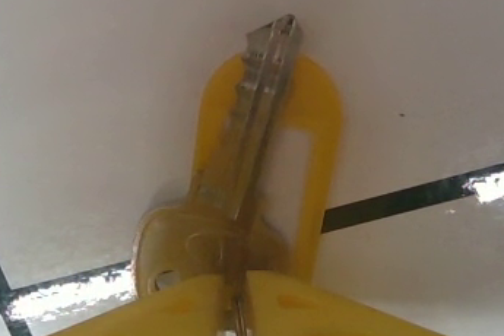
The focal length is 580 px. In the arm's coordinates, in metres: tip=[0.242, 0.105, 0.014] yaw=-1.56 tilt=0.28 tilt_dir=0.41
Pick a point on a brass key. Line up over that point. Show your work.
Brass key: pixel (246, 135)
Going straight down, the gripper lands at: (239, 282)
Gap right in the image: about 0.001 m
Gap up in the image: about 0.027 m
Image right, in the arm's axes = (cos(yaw), sin(yaw)) = (cos(-1.56), sin(-1.56)) = (0.011, -1.000)
Image up, in the arm's axes = (-sin(yaw), cos(yaw)) = (1.000, 0.011)
Move = gap right * image right + gap up * image up = 0.001 * (0.011, -1.000) + 0.027 * (1.000, 0.011) = (0.027, -0.001) m
New position = tip + move = (0.242, 0.105) + (0.027, -0.001) = (0.269, 0.104) m
Distance to move = sqrt(0.027^2 + (-0.001)^2) = 0.027 m
Already lined up (within 0.02 m)? 0.027 >= 0.02, so no
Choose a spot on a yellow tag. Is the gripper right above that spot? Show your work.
Yellow tag: pixel (314, 157)
Going straight down, the gripper lands at: (239, 282)
Gap right in the image: about 0.012 m
Gap up in the image: about 0.024 m
Image right, in the arm's axes = (cos(yaw), sin(yaw)) = (cos(-1.56), sin(-1.56)) = (0.011, -1.000)
Image up, in the arm's axes = (-sin(yaw), cos(yaw)) = (1.000, 0.011)
Move = gap right * image right + gap up * image up = 0.012 * (0.011, -1.000) + 0.024 * (1.000, 0.011) = (0.024, -0.012) m
New position = tip + move = (0.242, 0.105) + (0.024, -0.012) = (0.266, 0.093) m
Distance to move = sqrt(0.024^2 + (-0.012)^2) = 0.027 m
Lined up (within 0.02 m)? 0.027 >= 0.02, so no
